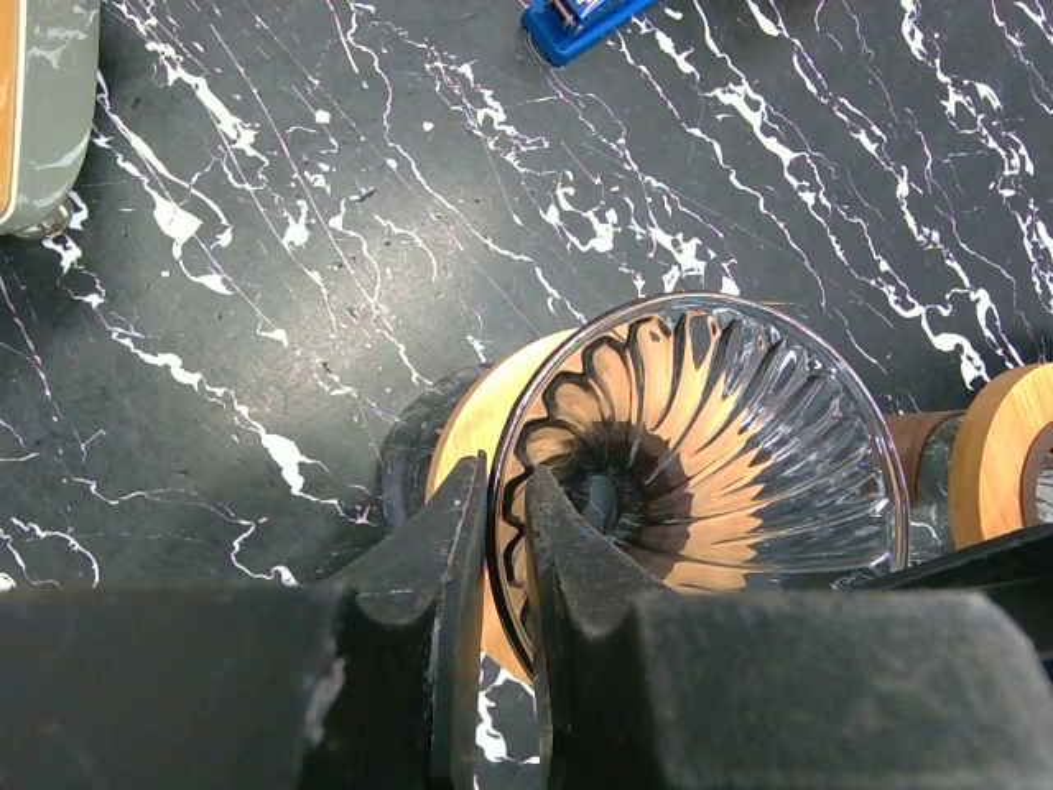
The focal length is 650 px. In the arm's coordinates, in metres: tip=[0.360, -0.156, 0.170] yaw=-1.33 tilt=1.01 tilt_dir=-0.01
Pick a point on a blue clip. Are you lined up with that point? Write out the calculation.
Blue clip: at (565, 28)
Where the gripper would land, going straight down: (506, 481)
Gap right in the image ≈ 0.076 m
Gap up in the image ≈ 0.215 m
Image right, in the arm's axes = (cos(yaw), sin(yaw)) = (cos(-1.33), sin(-1.33)) = (0.238, -0.971)
Image up, in the arm's axes = (-sin(yaw), cos(yaw)) = (0.971, 0.238)
Move = gap right * image right + gap up * image up = 0.076 * (0.238, -0.971) + 0.215 * (0.971, 0.238) = (0.227, -0.023) m
New position = tip + move = (0.360, -0.156) + (0.227, -0.023) = (0.587, -0.179) m
Distance to move = sqrt(0.227^2 + (-0.023)^2) = 0.228 m
Lined up (within 0.02 m)? 0.228 >= 0.02, so no
